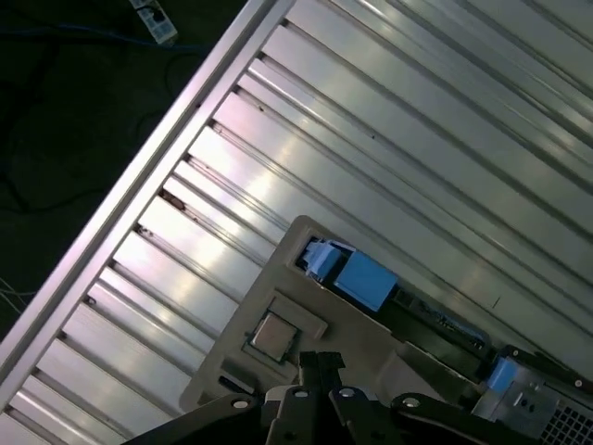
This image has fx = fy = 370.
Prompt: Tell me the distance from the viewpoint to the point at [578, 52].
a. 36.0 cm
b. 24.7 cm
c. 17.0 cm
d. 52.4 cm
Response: a. 36.0 cm

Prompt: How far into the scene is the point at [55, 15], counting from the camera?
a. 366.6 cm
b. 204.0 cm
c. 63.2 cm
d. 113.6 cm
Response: d. 113.6 cm

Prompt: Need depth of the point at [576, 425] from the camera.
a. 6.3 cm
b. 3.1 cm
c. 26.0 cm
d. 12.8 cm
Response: c. 26.0 cm

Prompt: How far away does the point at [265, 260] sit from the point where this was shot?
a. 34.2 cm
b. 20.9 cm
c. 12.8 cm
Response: a. 34.2 cm

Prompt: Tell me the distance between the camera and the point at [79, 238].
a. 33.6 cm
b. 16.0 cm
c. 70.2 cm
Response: a. 33.6 cm

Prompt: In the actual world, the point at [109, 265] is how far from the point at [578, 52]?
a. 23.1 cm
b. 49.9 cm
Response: b. 49.9 cm

